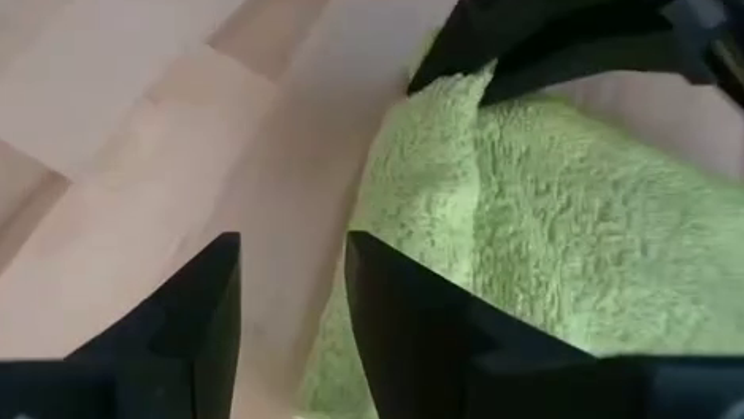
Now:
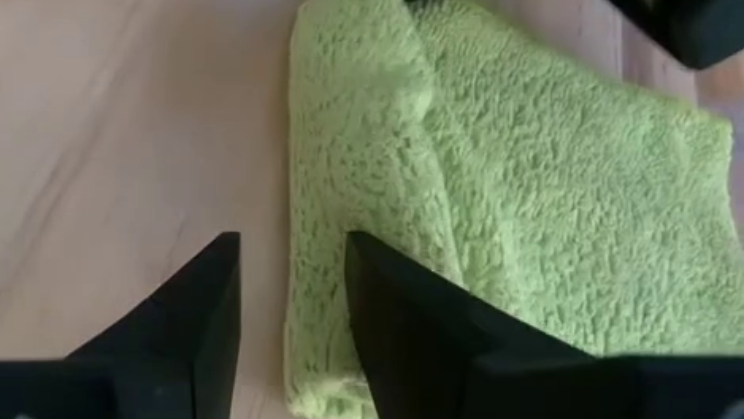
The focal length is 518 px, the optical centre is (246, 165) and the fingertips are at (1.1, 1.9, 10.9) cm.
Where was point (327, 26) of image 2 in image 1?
[396, 128]
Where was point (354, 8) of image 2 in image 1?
[418, 115]
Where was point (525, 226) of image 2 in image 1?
[604, 321]
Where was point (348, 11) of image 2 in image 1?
[412, 117]
